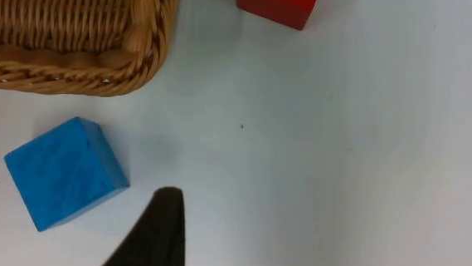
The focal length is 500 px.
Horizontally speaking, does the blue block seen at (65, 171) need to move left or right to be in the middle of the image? right
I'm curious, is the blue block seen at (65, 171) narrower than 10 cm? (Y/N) Y
